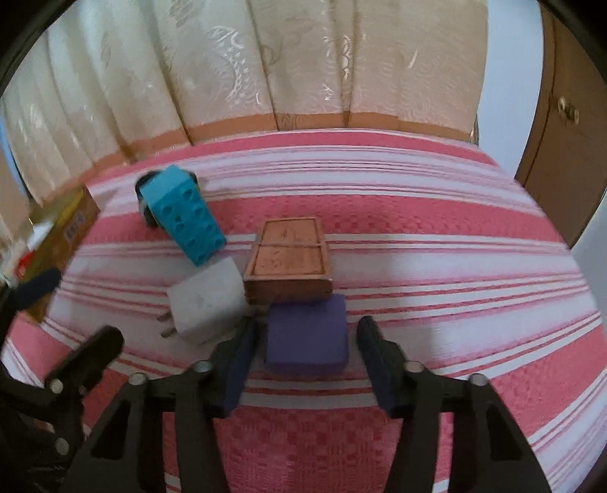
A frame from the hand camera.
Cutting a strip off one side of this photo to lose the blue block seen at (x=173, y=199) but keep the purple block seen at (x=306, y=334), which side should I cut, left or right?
Left.

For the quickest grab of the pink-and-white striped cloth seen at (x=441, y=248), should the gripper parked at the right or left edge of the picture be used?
Right.

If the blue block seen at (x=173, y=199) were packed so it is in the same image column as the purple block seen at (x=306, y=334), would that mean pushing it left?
No.

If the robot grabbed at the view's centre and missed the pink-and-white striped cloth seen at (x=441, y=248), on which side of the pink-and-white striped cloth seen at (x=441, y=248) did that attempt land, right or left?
Left.

